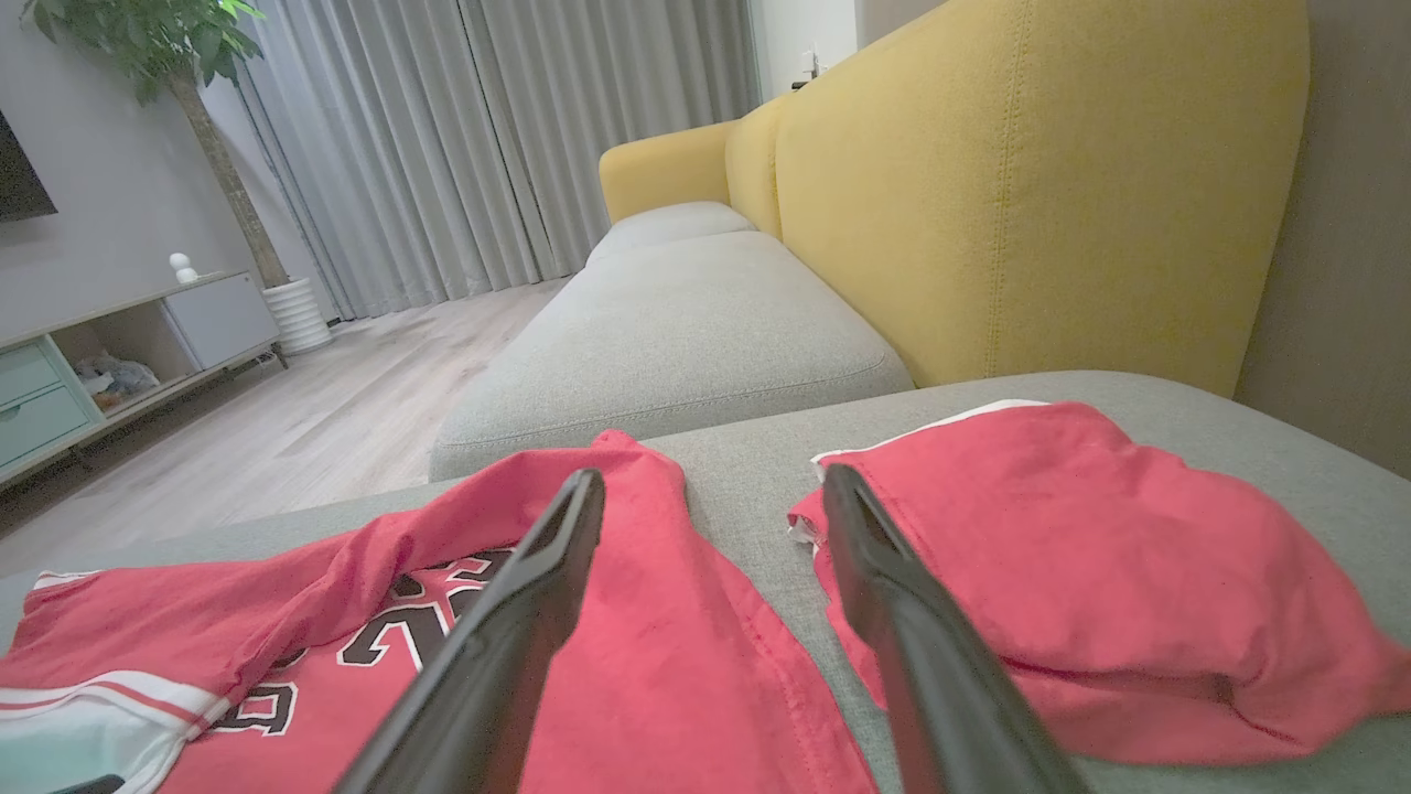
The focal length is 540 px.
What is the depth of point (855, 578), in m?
0.086
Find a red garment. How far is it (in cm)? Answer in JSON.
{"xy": [1058, 573], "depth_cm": 18.5}
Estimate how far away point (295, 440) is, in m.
1.695
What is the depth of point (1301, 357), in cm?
49.4
